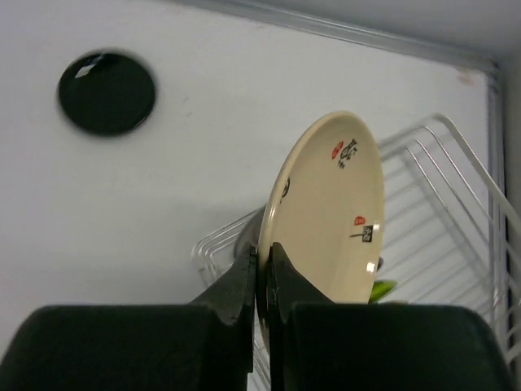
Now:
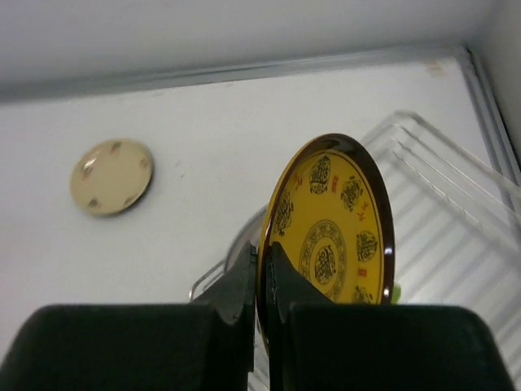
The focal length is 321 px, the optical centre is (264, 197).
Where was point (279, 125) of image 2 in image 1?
[298, 87]
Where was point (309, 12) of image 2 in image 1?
out of view
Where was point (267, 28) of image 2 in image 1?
out of view
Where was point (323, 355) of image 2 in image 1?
on the gripper
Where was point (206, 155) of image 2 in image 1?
[215, 101]
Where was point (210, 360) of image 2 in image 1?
on the gripper
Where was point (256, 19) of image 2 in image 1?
out of view
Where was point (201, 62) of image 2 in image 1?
out of view
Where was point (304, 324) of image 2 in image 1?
on the gripper
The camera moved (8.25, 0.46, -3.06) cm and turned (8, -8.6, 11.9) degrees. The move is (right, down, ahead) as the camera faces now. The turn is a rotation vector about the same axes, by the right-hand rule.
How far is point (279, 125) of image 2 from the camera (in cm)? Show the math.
Match in image 1: (298, 87)
Lens distortion: small
Without the rotation = (298, 87) rotated by (-8, 8.6, -11.9) degrees = (327, 124)
Parallax in x = 327 - 279 = 48 px
Pixels from centre = 327 - 264 = 63 px
Depth = (focal length · move right - pixels from centre · move ahead) / parallax = (321 · 8.25 - 63 · (-3.06)) / 48 = (2648.25 - (-192.78)) / 48 = 2841.03 / 48 = 59.2 cm
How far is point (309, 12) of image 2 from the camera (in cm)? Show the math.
Match in image 1: out of view, so can't triangulate
Depth ≈ 58.0 cm
